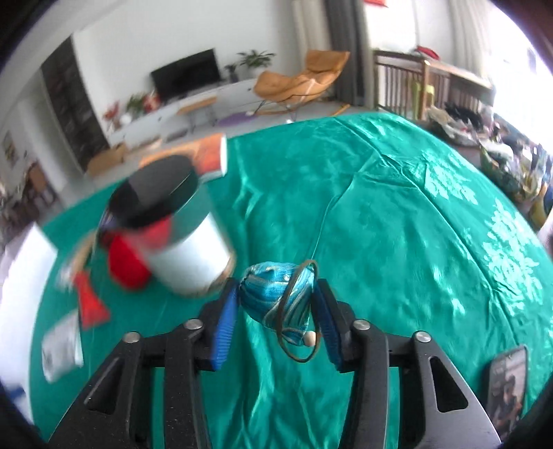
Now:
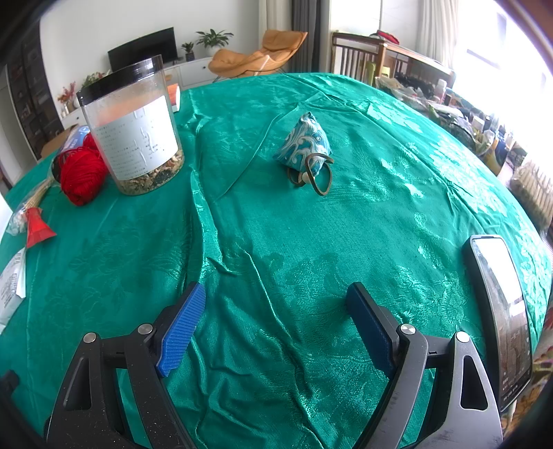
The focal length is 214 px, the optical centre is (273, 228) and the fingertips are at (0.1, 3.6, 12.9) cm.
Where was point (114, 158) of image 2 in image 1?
[164, 273]
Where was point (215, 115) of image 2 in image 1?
[265, 190]
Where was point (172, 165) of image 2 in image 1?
[224, 276]
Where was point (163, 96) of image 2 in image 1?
[206, 216]
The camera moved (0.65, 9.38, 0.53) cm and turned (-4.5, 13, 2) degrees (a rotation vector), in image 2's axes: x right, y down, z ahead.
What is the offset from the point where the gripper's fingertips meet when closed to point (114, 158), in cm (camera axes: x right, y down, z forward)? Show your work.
Match in image 1: (164, 273)
Lens distortion: too large to triangulate
Depth ≈ 13.9 cm
Right of the camera ≈ -13.7 cm
Down from the camera ≈ -6.0 cm
Offset = (right, down, depth) − fingertips = (-13.7, -6.0, 13.9) − (0.1, 3.6, 12.9) = (-13.8, -9.6, 1.0) cm
If I closed now, would that point be between the fingertips? no
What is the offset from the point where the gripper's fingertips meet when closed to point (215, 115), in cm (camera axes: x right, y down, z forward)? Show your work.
Match in image 1: (265, 190)
Lens distortion: too large to triangulate
Depth ≈ 27.3 cm
Right of the camera ≈ -8.5 cm
Down from the camera ≈ -16.5 cm
Offset = (right, down, depth) − fingertips = (-8.5, -16.5, 27.3) − (0.1, 3.6, 12.9) = (-8.6, -20.1, 14.4) cm
If I closed now, would that point be between the fingertips? no
